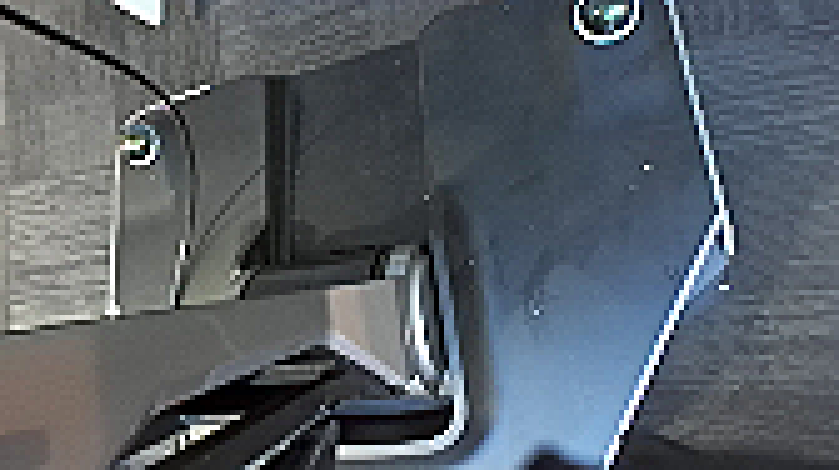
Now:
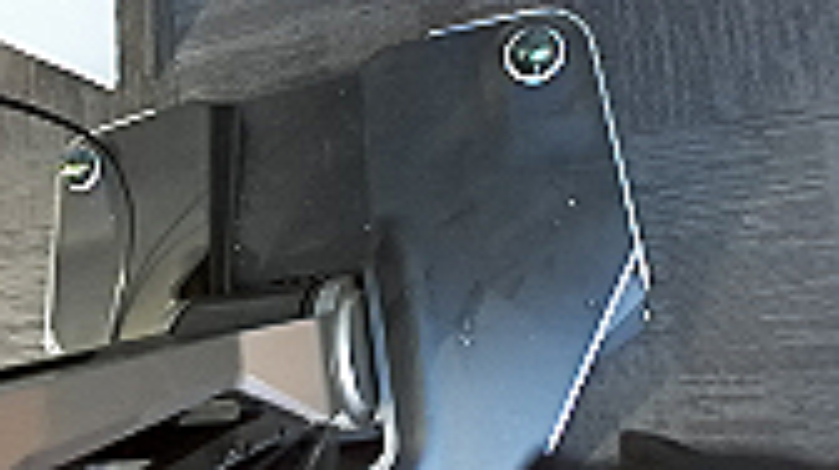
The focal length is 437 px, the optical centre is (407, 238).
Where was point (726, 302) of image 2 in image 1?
[797, 279]
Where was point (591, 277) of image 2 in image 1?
[670, 244]
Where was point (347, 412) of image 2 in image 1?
[420, 377]
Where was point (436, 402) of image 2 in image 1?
[505, 372]
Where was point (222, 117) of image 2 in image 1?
[276, 90]
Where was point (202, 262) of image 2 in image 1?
[262, 233]
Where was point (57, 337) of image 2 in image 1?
[122, 310]
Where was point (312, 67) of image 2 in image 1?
[356, 44]
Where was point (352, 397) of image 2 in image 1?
[425, 364]
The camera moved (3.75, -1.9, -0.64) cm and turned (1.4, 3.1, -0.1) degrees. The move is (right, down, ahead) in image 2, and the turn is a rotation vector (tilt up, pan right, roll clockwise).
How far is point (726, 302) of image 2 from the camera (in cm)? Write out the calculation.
In image 1: (797, 279)
Lens distortion: small
Corrected for the turn = (797, 279) rotated by (-1.4, -3.1, 0.1) degrees = (757, 288)
Shift in x = 757 - 726 = 31 px
Pixels from centre = 757 - 407 = 350 px
Depth = (focal length * move right - pixels from centre * move ahead) / shift = (437 * 3.75 - 350 * (-0.64)) / 31 = (1638.75 - (-224)) / 31 = 1862.75 / 31 = 60.1 cm
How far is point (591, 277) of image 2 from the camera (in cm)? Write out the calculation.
In image 1: (670, 244)
Lens distortion: small
Corrected for the turn = (670, 244) rotated by (-1.4, -3.1, 0.1) degrees = (639, 255)
Shift in x = 639 - 591 = 48 px
Pixels from centre = 639 - 407 = 232 px
Depth = (focal length * move right - pixels from centre * move ahead) / shift = (437 * 3.75 - 232 * (-0.64)) / 48 = (1638.75 - (-148.48)) / 48 = 1787.23 / 48 = 37.2 cm
